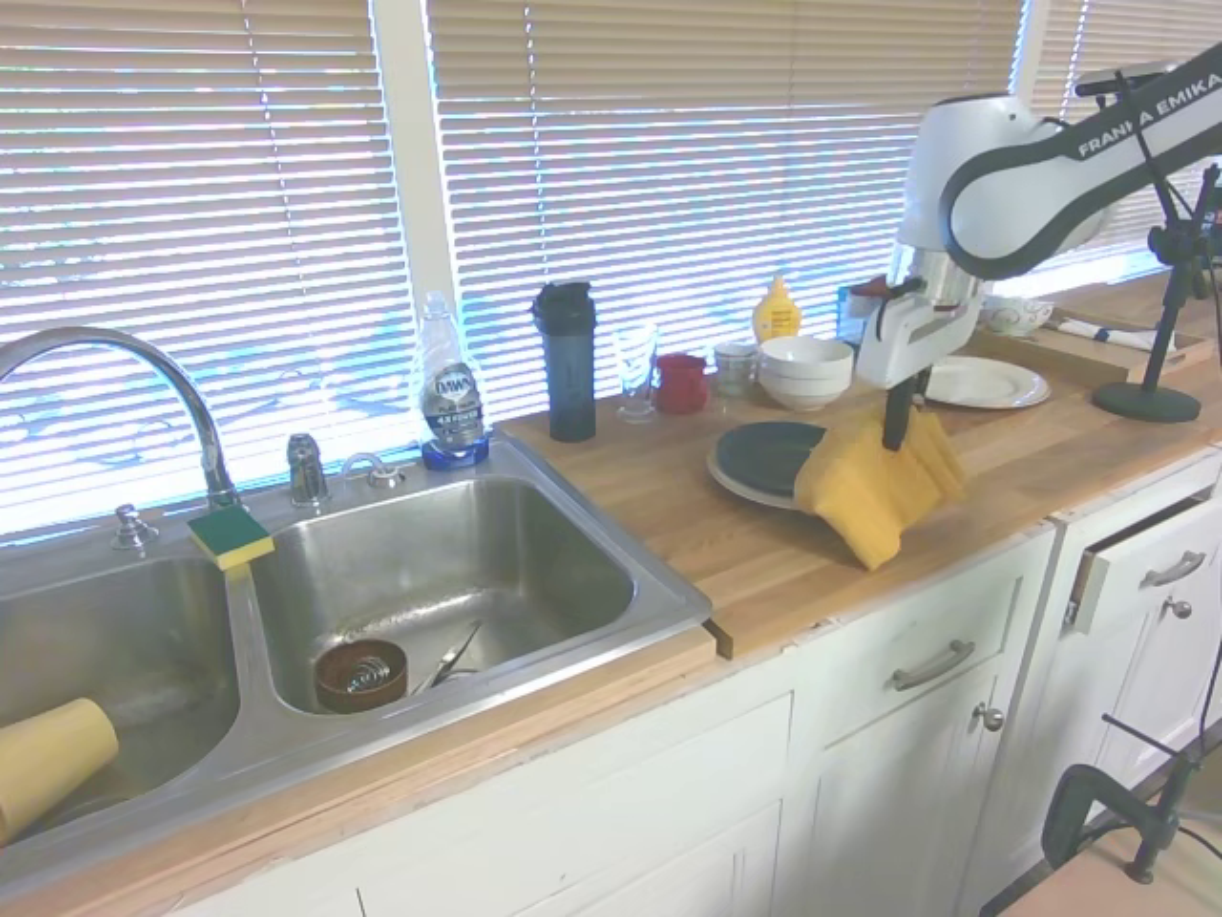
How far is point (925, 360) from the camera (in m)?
0.78
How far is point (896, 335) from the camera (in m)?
0.71
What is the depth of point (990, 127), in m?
0.66
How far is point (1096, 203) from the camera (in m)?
0.55
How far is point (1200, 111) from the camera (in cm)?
49.5
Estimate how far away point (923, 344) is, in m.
0.76
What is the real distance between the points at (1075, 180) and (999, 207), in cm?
5.1
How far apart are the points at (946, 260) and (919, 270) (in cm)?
2.5
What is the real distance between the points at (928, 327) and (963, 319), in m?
0.08
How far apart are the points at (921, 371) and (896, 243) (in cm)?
14.1
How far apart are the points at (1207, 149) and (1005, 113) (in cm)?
18.4
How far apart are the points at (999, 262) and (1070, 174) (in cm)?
7.5
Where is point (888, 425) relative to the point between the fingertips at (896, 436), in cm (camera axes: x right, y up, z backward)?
-1.2, 1.2, 1.0
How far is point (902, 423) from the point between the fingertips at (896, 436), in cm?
2.8
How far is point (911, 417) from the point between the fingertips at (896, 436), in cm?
2.9
